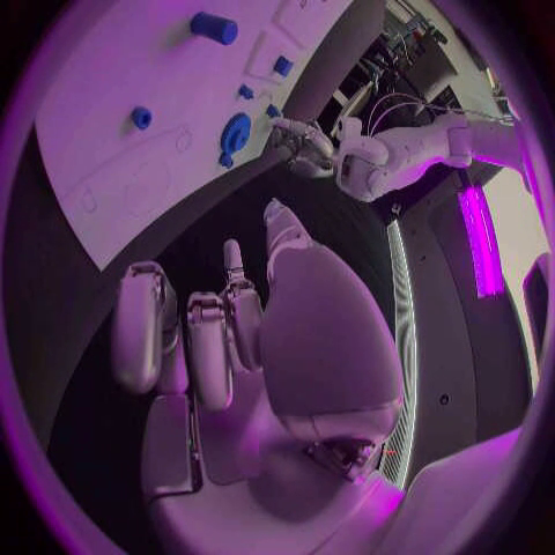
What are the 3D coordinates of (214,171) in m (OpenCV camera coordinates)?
(-0.106, -0.152, 0.245)

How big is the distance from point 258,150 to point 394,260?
7.057 feet

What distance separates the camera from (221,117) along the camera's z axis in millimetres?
163

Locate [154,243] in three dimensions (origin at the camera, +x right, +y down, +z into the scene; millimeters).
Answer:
(-207, -47, 222)

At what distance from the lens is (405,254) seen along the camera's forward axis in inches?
63.97

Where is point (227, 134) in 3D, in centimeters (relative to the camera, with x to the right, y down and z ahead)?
(-6.9, -16.9, 18.8)

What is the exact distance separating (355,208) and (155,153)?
197.2 cm

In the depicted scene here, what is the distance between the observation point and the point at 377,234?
177.1 cm

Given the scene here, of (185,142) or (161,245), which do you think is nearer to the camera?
(185,142)

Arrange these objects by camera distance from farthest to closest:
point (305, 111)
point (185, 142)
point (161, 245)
point (305, 111) > point (161, 245) > point (185, 142)

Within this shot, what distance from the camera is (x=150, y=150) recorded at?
109 mm

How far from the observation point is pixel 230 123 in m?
0.181

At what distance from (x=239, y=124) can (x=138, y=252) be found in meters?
0.225

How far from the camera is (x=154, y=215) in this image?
174 mm

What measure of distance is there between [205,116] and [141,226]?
141 mm

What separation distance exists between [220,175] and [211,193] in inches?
1.95

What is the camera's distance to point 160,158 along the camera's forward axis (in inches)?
4.99

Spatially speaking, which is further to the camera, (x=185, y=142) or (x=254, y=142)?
(x=254, y=142)

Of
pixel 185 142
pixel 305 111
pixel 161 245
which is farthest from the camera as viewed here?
pixel 305 111

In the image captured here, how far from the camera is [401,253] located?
66.05 inches

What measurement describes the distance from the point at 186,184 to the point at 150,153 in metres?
0.091

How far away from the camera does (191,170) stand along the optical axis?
0.190 metres

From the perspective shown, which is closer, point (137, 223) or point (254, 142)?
point (137, 223)
